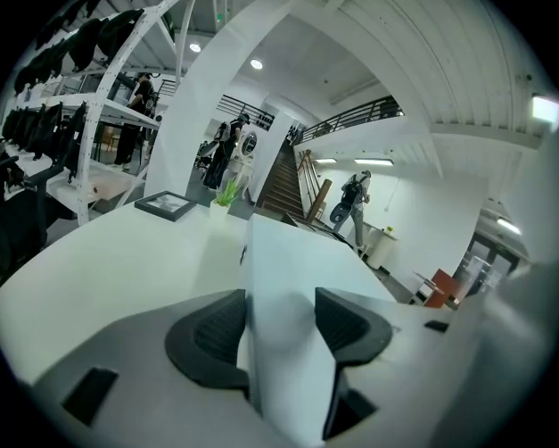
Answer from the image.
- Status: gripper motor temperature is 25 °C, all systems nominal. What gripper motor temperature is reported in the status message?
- The reported gripper motor temperature is 25 °C.
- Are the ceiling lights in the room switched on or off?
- The ceiling lights are switched on.
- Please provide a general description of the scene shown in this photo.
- The photo shows a bright indoor space with white walls, a staircase and an upper level with railings, seen through a wide-angle lens above a pale table. A rectangular white object is positioned between the dark-tipped gripper fingers in the foreground. Metal shelving with dark items stands on the left, and a person is visible in the background.
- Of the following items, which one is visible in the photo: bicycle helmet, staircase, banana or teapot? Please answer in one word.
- Staircase
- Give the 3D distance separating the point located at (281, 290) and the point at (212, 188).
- A straight line from the point located at (281, 290) to the point at (212, 188) would be 307 centimeters long.
